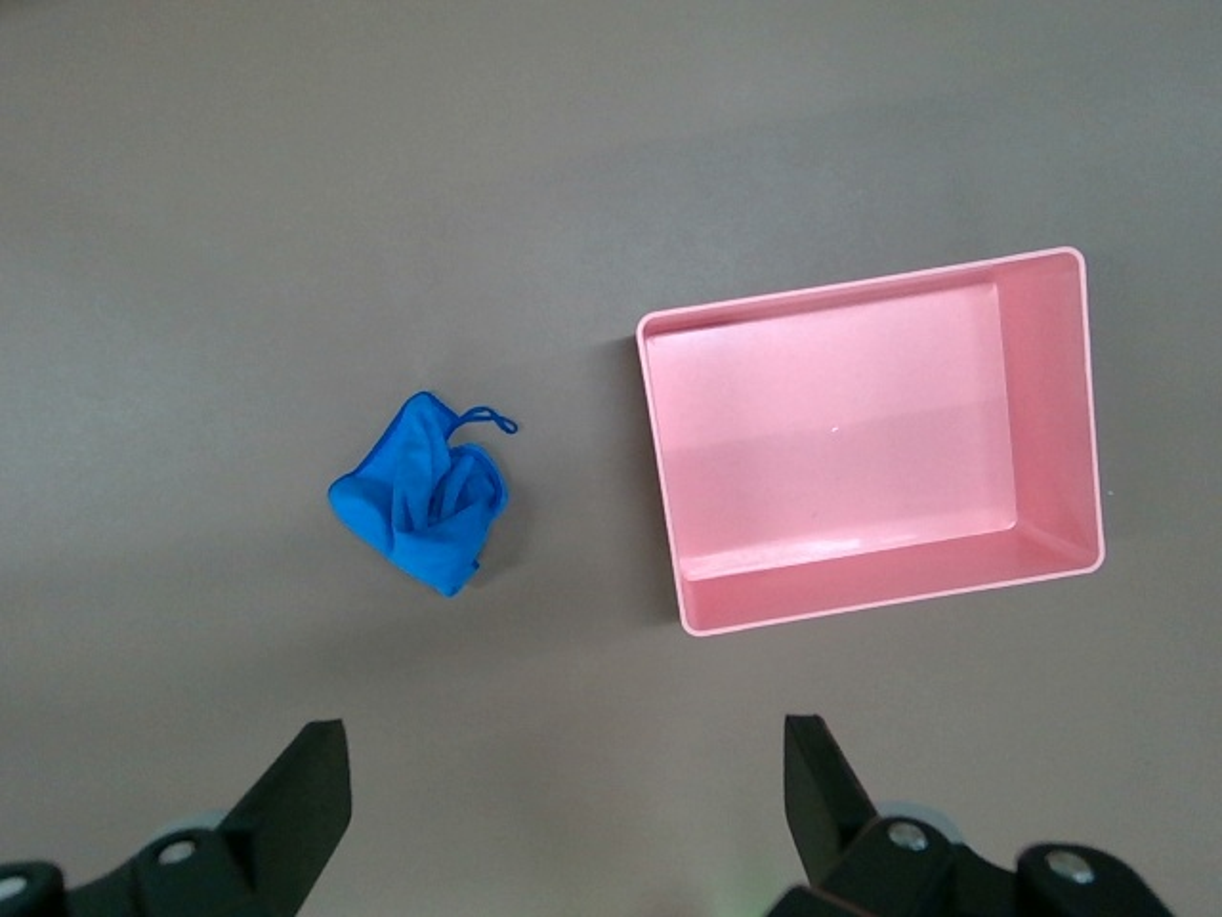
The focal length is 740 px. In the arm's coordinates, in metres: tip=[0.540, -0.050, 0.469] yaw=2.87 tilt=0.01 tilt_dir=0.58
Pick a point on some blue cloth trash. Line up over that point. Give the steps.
Blue cloth trash: at (422, 497)
Spot straight below the gripper: (602, 462)
Offset right in the picture ≈ -0.141 m
Offset up in the picture ≈ -0.020 m
Picture right, in the arm's axes = (cos(yaw), sin(yaw)) = (cos(2.87), sin(2.87)) = (-0.963, 0.268)
Picture up, in the arm's axes = (-sin(yaw), cos(yaw)) = (-0.268, -0.963)
Move = offset right × picture right + offset up × picture up = -0.141 × (-0.963, 0.268) + (-0.020) × (-0.268, -0.963) = (0.141, -0.019) m
Goal = tip + move = (0.540, -0.050) + (0.141, -0.019) = (0.681, -0.069) m
Length of the move = √(0.141² + (-0.019)²) = 0.142 m
Lined up before the move (within 0.02 m)? 0.142 ≥ 0.02, so no
